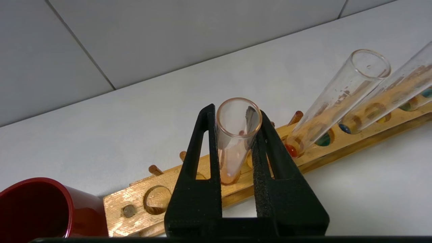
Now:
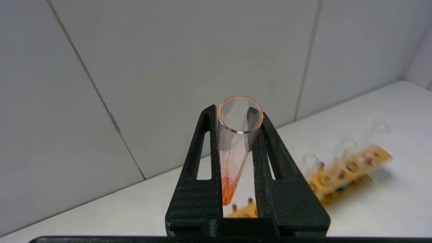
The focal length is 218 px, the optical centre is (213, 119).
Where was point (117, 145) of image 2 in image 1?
[48, 22]
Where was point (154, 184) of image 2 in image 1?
[128, 96]
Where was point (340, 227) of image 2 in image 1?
[396, 174]
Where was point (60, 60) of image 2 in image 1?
out of view
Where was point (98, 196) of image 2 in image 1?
[48, 108]
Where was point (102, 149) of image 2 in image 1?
[20, 26]
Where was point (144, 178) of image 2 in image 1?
[114, 87]
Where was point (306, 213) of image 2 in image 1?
on the gripper
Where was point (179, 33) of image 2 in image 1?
out of view
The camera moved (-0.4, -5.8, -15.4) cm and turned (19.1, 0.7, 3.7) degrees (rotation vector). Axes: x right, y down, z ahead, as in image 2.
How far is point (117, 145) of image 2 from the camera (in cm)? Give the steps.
Same point in image 1: (48, 22)
Lens distortion: small
Without the rotation = (48, 22) rotated by (-19.1, -0.7, -3.7) degrees = (53, 110)
Shift in x = 53 - 117 = -64 px
Pixels from centre = 53 - 213 = -160 px
Depth = (focal length × move right - pixels from centre × move ahead) / shift = (218 × (-0.4) - (-160) × (-15.4)) / (-64) = (-87.2 - 2464) / (-64) = -2551.2 / (-64) = 39.9 cm
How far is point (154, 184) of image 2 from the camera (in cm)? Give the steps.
Same point in image 1: (128, 96)
Lens distortion: small
Without the rotation = (128, 96) rotated by (-19.1, -0.7, -3.7) degrees = (124, 176)
Shift in x = 124 - 154 = -30 px
Pixels from centre = 124 - 213 = -89 px
Depth = (focal length × move right - pixels from centre × move ahead) / shift = (218 × (-0.4) - (-89) × (-15.4)) / (-30) = (-87.2 - 1370.6) / (-30) = -1457.8 / (-30) = 48.6 cm
